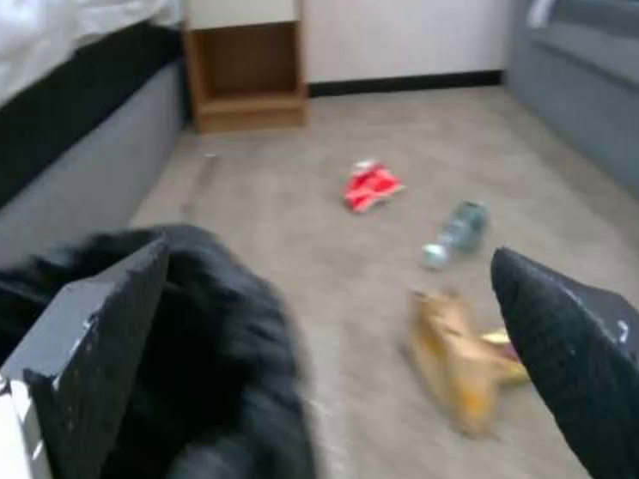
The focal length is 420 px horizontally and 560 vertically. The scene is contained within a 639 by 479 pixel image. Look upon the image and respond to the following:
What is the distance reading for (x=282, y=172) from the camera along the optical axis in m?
1.253

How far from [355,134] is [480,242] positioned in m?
0.647

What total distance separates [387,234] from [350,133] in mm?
585

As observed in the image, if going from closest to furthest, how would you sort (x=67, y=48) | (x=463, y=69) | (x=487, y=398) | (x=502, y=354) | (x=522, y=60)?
(x=487, y=398) → (x=502, y=354) → (x=67, y=48) → (x=522, y=60) → (x=463, y=69)

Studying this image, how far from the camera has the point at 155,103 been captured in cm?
124.8

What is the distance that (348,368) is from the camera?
66.8cm

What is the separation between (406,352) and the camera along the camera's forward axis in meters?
0.690

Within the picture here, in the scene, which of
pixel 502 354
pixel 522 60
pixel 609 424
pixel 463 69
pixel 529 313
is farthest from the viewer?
pixel 463 69

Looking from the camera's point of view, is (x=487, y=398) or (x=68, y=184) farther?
(x=68, y=184)

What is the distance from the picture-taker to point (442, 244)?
87.1cm

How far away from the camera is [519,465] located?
1.753 ft

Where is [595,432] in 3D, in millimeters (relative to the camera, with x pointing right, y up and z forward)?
(66, -35, 102)

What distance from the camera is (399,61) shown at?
1.799m

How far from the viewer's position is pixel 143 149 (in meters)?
1.153

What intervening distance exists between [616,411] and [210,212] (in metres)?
1.048

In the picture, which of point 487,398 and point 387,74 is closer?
point 487,398

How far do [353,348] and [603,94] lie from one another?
2.927 ft

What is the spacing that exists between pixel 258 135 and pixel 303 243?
660 mm

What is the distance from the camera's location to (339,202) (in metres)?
1.095

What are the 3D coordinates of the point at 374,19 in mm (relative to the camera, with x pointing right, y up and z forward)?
(218, 671, 1736)

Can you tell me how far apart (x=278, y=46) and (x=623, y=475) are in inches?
70.10

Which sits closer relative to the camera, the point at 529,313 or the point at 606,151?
the point at 529,313

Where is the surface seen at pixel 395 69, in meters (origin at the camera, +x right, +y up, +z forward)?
(0.318, 0.541, 1.811)
